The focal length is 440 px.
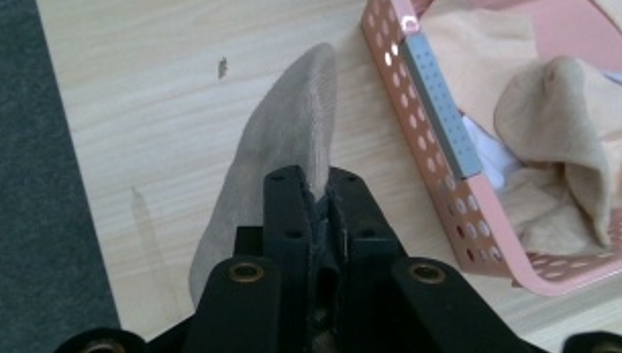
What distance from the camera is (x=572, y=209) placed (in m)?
0.26

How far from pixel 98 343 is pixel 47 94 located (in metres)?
1.02

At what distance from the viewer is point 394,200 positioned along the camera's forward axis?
30.3 cm

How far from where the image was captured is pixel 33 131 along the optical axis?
0.89 meters

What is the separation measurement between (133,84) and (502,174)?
25.4 centimetres

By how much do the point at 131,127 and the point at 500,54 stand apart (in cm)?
26.3

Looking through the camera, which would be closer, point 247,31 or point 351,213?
point 351,213

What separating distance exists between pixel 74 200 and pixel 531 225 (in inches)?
33.92

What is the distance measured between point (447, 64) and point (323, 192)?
0.795ft

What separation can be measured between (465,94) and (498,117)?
26mm

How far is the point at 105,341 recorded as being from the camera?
0.192ft

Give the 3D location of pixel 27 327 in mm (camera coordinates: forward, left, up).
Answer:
(807, 551, -294)

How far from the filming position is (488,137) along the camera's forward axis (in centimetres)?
31.1

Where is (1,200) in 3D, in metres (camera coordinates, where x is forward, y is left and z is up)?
(0.849, 0.636, -0.050)

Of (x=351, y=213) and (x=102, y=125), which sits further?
(x=102, y=125)

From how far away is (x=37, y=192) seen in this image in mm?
861

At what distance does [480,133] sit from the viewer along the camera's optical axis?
312mm

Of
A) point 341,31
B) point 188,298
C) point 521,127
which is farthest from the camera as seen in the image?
point 341,31

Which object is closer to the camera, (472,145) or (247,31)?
(472,145)

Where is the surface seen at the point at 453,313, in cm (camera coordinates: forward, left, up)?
(6.6, -2.1, -2.0)

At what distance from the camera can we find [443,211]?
0.957 ft

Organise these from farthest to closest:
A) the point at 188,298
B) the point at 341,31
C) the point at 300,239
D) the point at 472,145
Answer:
the point at 341,31
the point at 188,298
the point at 472,145
the point at 300,239

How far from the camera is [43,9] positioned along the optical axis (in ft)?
0.98
